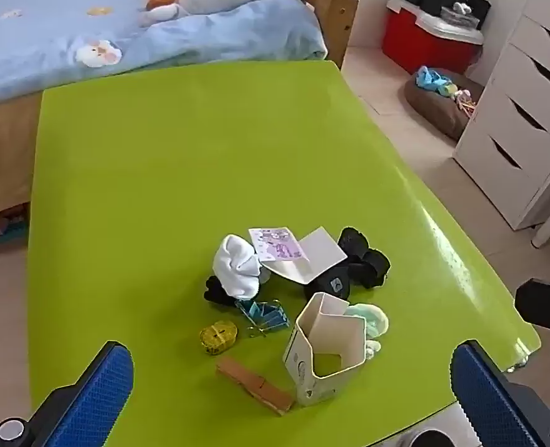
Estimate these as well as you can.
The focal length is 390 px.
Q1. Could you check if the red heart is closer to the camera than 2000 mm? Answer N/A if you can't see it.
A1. N/A

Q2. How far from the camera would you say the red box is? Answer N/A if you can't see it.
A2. 1476 mm

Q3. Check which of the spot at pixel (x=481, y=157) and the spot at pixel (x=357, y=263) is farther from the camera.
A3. The spot at pixel (x=481, y=157)

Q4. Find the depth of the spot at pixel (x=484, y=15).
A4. 1421 mm

